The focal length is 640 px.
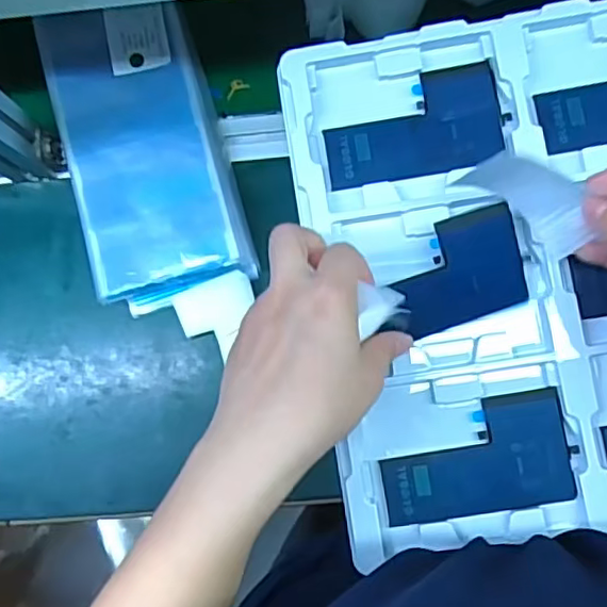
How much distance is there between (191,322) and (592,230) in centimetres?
32.4

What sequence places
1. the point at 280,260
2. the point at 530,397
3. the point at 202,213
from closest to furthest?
1. the point at 280,260
2. the point at 530,397
3. the point at 202,213

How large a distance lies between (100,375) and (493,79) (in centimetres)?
38.8

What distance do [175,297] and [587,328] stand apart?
0.321 metres

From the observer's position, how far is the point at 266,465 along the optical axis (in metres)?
0.277

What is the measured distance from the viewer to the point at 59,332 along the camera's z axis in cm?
55.7

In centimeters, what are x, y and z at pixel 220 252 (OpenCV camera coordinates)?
(-6.7, -4.1, 52.0)

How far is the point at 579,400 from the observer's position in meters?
0.368

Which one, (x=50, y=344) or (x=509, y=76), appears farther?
(x=50, y=344)

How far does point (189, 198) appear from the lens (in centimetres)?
53.0

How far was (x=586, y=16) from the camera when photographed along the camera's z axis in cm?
39.4

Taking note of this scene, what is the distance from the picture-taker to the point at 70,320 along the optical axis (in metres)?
0.556

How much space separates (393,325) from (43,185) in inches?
15.01

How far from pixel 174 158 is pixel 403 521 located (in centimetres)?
34.0

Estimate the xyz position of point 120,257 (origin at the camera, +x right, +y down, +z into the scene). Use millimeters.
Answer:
(-149, -38, 523)

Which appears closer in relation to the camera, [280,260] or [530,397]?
[280,260]

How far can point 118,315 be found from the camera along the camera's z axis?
0.552m

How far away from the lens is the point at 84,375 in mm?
552

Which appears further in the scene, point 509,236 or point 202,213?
point 202,213

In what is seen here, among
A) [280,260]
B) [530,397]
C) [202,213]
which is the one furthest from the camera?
[202,213]

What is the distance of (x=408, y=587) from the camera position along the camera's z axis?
256 mm

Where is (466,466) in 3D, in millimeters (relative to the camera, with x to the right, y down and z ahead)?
(96, 96, 374)

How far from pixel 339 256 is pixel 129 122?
289 mm
